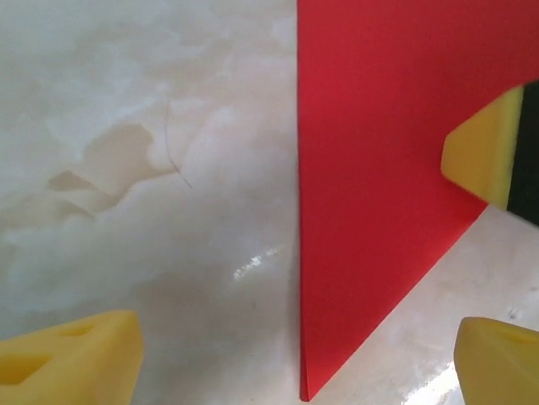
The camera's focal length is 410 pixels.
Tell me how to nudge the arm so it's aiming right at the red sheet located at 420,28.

right by 2.3 in, up by 2.1 in

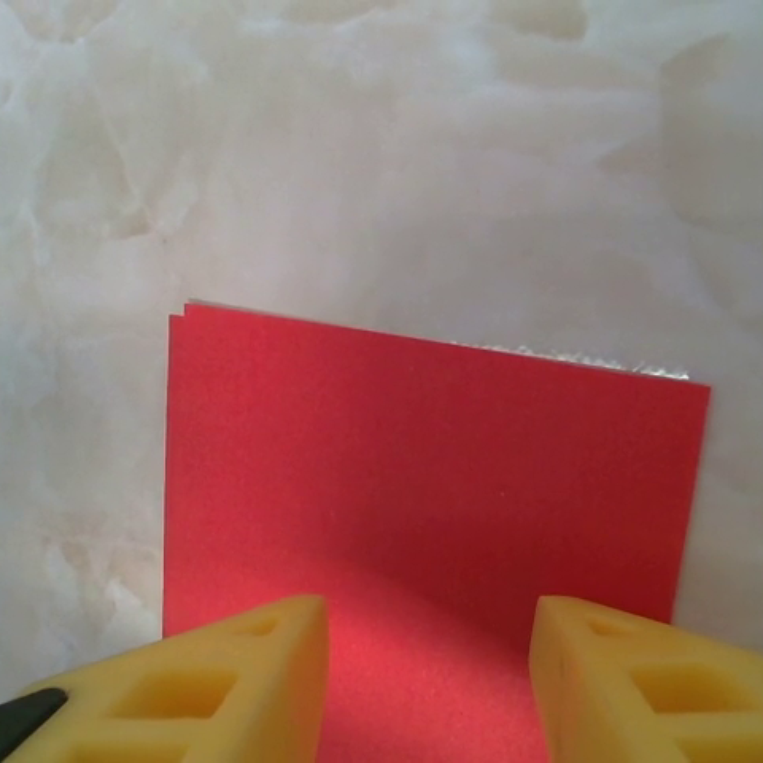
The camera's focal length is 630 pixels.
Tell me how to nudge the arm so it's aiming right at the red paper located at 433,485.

left by 0.0 in, up by 0.6 in

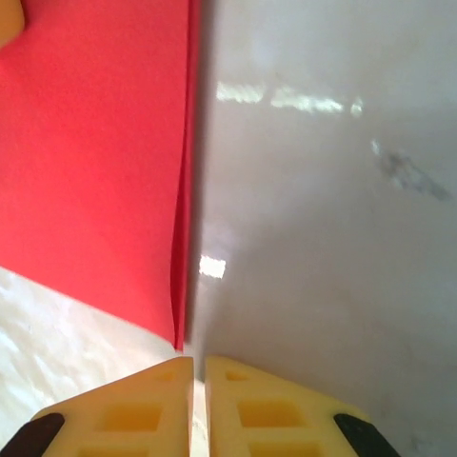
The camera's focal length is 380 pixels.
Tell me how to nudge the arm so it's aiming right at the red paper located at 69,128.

left by 1.3 in, up by 2.2 in

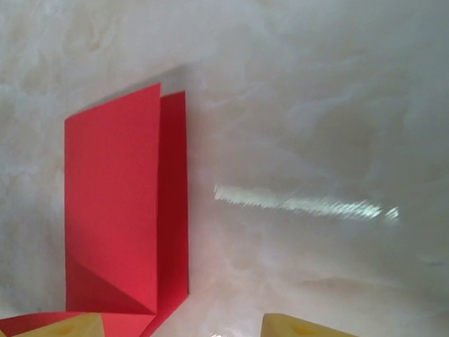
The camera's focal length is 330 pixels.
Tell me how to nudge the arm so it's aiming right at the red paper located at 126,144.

left by 1.1 in, up by 1.0 in

